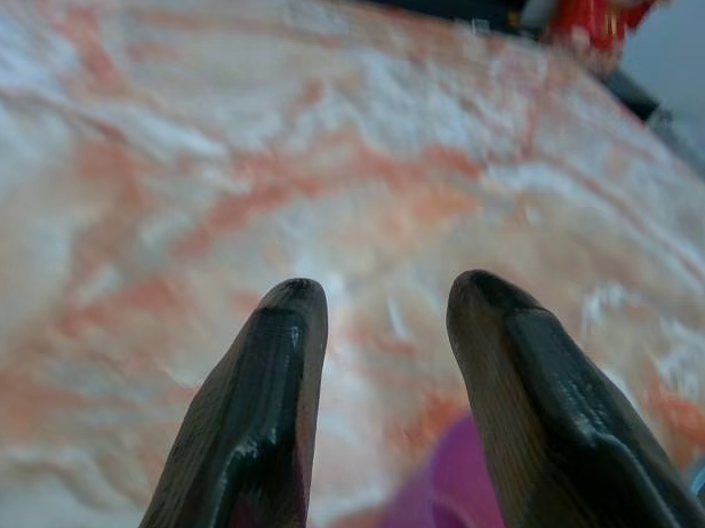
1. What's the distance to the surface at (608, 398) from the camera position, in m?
0.061 m
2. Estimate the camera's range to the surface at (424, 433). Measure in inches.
9.6 in
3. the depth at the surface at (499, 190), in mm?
433 mm
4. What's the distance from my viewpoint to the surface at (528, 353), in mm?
67 mm
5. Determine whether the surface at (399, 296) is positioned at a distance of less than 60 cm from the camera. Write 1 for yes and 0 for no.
1
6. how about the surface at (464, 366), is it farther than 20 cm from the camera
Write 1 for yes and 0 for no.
0
